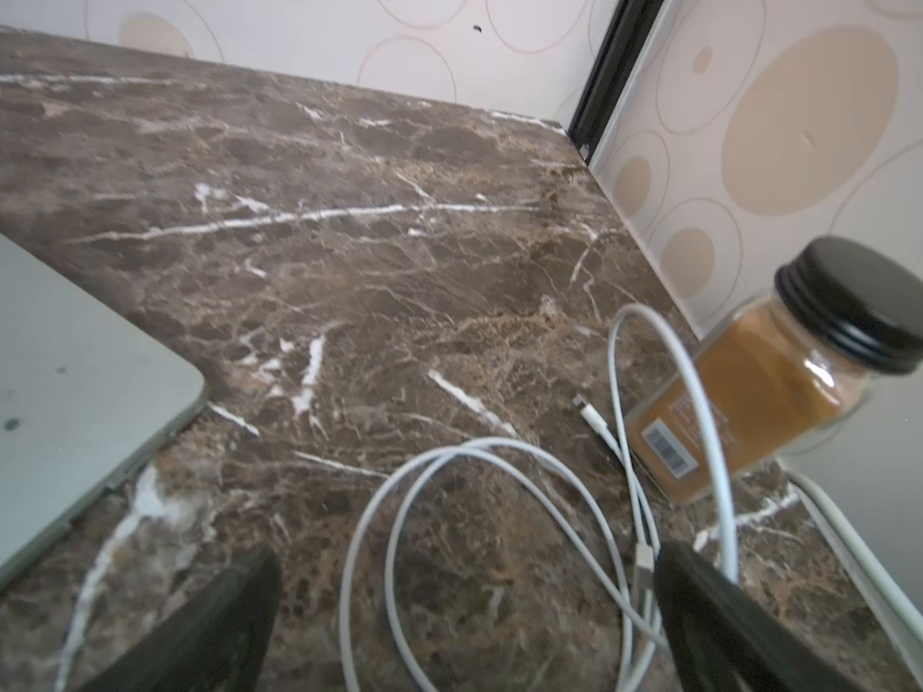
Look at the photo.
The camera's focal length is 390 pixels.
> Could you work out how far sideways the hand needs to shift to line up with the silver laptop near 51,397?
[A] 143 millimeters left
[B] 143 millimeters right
A
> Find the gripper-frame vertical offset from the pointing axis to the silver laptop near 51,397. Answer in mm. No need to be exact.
13 millimeters up
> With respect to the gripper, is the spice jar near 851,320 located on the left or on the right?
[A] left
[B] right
B
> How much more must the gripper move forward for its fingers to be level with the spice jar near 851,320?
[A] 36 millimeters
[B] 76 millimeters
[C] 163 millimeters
A
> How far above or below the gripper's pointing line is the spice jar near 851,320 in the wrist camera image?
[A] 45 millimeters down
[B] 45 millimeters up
B
